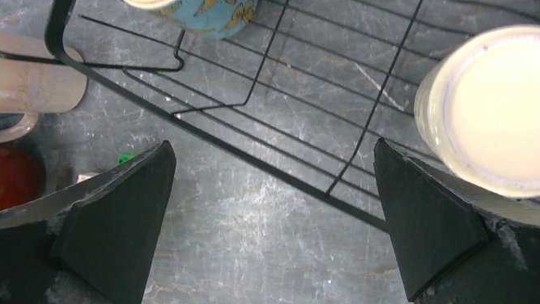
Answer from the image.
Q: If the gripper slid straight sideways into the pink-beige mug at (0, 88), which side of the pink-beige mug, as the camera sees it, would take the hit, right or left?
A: right
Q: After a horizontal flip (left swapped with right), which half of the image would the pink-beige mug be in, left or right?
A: right
